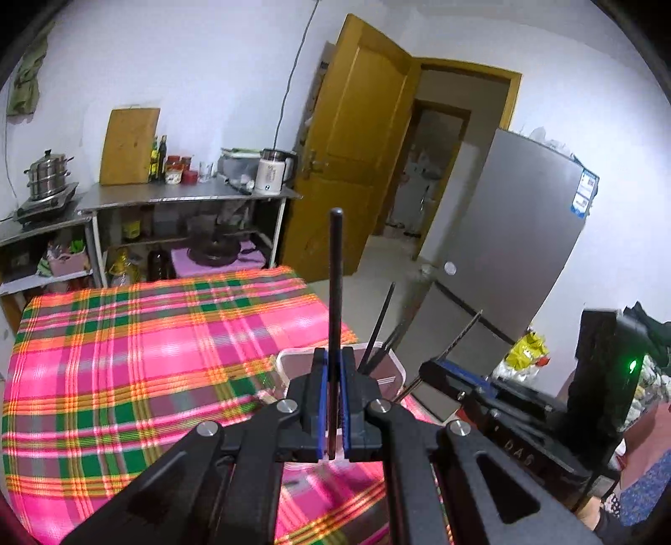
the kettle at pixel x=273, y=169 vs the plaid tablecloth at pixel x=147, y=356, which is further away
Reply in plain English. Answer: The kettle, by depth.
Range to the grey fridge at pixel x=516, y=251 (metres)? Reply in plain English. Answer: It's 0.81m away.
Between the plaid tablecloth at pixel x=147, y=356 and the steel counter at pixel x=189, y=196, how far is it (metres)? Reply in plain English. Answer: They're about 0.91m apart.
Based on this photo, what's the distance between the yellow door at pixel x=357, y=138 and the kettle at pixel x=273, y=169 (metres)? Reply in plain English. Answer: Straight line: 0.66m.
Of the two, the steel counter at pixel x=189, y=196 and the yellow door at pixel x=357, y=138, which one is farther back? Reply in plain English. Answer: The yellow door is the farther one.
Which sits further from the lens, pixel x=340, y=89 or pixel x=371, y=120? Reply in plain English. Answer: Pixel x=371, y=120, by depth.
i need the depth for pixel x=288, y=182
(in metres) Reply in plain English. Answer: 1.40m.
